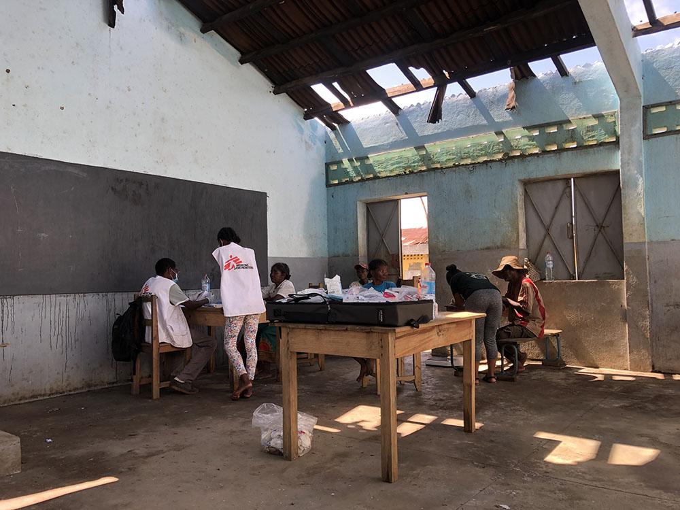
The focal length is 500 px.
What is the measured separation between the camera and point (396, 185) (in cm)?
791

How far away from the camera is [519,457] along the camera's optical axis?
317 cm

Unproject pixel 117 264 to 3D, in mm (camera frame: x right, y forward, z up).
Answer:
(-2556, 5754, -113)

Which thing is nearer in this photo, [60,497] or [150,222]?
[60,497]

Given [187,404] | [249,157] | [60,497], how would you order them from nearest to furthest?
[60,497] → [187,404] → [249,157]

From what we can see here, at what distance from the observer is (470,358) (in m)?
3.73

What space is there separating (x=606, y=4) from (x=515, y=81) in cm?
237

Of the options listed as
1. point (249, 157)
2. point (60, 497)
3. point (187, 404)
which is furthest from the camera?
point (249, 157)

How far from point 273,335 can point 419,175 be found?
11.2ft

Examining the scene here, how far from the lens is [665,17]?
5.57m

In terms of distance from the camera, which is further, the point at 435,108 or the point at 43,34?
the point at 435,108

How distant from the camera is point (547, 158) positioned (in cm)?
661

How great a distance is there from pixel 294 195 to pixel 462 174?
2666 millimetres

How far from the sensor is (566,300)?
20.8 ft

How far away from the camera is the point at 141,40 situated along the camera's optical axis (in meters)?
6.09

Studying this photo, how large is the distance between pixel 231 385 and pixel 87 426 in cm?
148

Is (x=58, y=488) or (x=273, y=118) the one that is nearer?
(x=58, y=488)

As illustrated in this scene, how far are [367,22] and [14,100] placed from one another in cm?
407

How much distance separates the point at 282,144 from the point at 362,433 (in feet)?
17.5

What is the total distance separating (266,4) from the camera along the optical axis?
6.12 m

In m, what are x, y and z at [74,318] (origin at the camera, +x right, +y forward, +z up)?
(-2.84, 5.36, -0.68)

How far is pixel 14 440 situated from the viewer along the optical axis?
3.16 metres

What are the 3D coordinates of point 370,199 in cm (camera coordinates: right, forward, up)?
(51, 827, 91)
